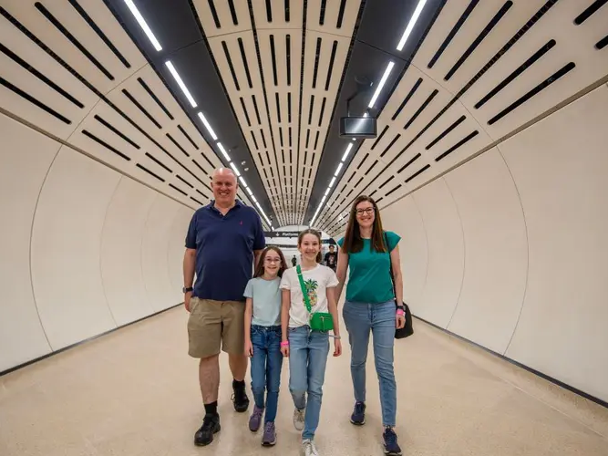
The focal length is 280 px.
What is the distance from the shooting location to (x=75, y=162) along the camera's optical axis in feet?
14.2

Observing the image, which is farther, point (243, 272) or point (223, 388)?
point (223, 388)

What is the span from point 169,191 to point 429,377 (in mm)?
7381

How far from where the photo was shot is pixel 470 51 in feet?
11.3

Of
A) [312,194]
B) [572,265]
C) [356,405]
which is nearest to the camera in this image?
[356,405]

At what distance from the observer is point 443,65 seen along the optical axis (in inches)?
150

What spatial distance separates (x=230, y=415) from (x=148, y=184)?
5.67 metres

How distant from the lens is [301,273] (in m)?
2.37

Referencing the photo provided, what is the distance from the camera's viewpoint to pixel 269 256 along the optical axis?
255 cm

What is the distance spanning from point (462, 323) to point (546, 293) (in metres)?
2.03

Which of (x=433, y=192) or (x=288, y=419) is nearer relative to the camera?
(x=288, y=419)

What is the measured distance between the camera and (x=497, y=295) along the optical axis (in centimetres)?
445

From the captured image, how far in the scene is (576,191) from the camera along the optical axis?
10.0 ft

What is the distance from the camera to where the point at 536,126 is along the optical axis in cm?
331

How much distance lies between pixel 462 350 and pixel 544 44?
4.50 metres

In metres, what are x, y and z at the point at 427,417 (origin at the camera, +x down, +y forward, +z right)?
(1.83, 2.74, 1.20)

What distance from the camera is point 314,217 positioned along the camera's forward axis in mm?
24621

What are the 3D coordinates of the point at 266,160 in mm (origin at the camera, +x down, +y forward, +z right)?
(-2348, 9704, -1302)

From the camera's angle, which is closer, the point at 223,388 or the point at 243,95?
the point at 223,388

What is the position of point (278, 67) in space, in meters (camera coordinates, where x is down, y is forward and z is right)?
(-2.77, 4.83, -0.44)

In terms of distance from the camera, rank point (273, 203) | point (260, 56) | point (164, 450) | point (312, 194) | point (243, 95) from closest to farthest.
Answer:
point (164, 450)
point (260, 56)
point (243, 95)
point (312, 194)
point (273, 203)

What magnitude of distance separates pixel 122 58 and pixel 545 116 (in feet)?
17.0

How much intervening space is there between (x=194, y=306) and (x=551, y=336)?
4045 mm
